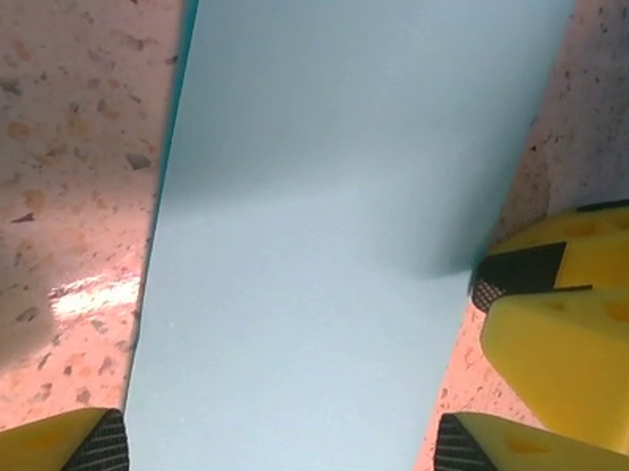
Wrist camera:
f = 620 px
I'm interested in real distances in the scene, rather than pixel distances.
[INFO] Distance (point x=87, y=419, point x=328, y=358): 7 cm.
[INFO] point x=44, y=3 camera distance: 8 cm.
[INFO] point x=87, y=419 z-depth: 8 cm.
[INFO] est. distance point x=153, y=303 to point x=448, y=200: 8 cm.
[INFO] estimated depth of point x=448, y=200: 15 cm.
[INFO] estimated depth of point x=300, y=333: 14 cm.
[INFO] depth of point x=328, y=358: 15 cm.
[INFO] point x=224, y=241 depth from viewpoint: 12 cm.
